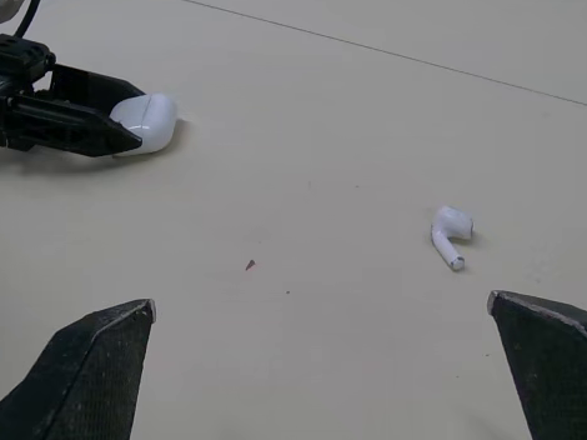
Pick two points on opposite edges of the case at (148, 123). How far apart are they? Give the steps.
Actual size: about 3.2 cm
Edges: (124, 127), (176, 120)
Size in pixels = sqrt((176 - 124)^2 + (127 - 120)^2) = 52 px
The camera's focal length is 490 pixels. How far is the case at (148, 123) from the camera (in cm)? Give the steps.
Distance = focal length * actual size / size in pixels = 490 * 3.2 / 52 = 30.2 cm
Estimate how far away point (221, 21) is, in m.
0.480
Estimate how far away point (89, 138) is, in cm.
28.5
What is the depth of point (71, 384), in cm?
6.6
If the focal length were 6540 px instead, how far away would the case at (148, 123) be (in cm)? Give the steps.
Distance = focal length * actual size / size in pixels = 6540 * 3.2 / 52 = 402.5 cm
